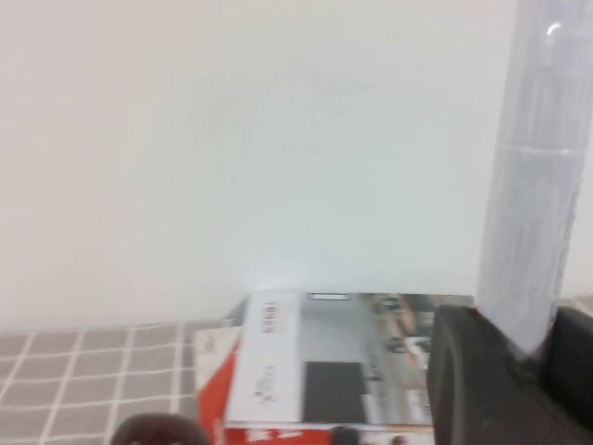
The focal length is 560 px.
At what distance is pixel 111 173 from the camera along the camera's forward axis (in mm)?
508

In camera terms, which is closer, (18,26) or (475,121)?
(18,26)

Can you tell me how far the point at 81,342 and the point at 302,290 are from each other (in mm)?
229

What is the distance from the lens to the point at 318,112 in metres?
0.503

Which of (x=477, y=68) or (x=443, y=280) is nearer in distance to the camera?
(x=477, y=68)

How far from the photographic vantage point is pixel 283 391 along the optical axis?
0.434m

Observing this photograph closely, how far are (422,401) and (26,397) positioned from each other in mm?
335

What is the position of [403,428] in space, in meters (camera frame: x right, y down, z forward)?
(0.081, 0.143, 0.406)

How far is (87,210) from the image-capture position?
520mm

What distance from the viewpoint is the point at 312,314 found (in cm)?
54.4

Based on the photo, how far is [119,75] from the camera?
47.7cm

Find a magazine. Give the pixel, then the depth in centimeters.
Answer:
(343, 366), 46.4 centimeters

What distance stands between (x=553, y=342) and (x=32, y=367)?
52.7 centimetres

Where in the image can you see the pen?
(537, 176)

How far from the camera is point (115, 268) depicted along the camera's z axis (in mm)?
547

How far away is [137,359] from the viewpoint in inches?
21.27

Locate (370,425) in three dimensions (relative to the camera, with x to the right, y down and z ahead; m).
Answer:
(0.057, 0.140, 0.405)

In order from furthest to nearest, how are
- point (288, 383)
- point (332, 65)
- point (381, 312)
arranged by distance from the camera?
point (381, 312) → point (332, 65) → point (288, 383)

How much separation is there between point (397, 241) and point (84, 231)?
30.2 centimetres
